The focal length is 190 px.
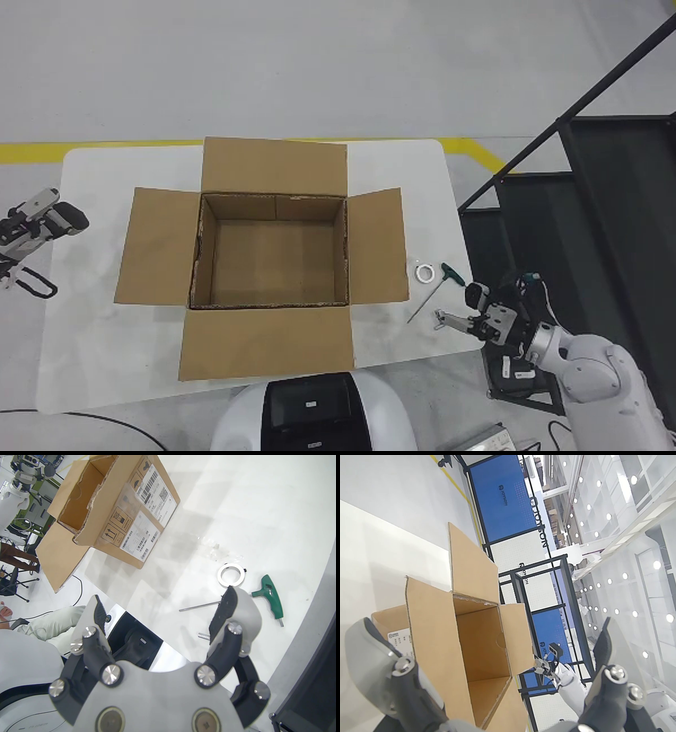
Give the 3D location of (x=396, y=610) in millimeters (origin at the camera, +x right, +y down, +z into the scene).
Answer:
(-188, 28, 320)

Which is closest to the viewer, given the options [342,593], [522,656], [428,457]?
[342,593]

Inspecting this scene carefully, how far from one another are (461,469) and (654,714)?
12.999ft

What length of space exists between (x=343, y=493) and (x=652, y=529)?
18.304 ft

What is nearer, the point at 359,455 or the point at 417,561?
the point at 417,561

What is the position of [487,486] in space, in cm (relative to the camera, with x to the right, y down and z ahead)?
(-36.5, -187.3, 348.3)

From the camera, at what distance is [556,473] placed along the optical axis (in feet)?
18.187

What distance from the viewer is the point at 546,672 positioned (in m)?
0.789

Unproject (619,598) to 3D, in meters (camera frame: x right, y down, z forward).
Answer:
(3.399, 0.143, 5.687)

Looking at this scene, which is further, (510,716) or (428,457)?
(428,457)

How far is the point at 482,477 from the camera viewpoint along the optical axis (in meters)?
3.506

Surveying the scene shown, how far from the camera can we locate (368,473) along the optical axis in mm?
1250

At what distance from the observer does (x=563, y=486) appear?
5663mm

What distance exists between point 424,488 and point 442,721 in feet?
7.638

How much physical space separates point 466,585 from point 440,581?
0.271m

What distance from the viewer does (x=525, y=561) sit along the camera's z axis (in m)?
3.379

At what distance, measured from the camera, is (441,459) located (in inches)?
100.33

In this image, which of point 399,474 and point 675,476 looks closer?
point 399,474

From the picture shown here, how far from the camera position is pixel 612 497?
4762mm

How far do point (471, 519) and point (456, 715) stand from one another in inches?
129.70

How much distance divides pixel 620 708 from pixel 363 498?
1.546 meters

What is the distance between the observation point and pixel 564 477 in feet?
18.335

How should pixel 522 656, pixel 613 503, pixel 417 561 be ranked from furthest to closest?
pixel 613 503 → pixel 522 656 → pixel 417 561
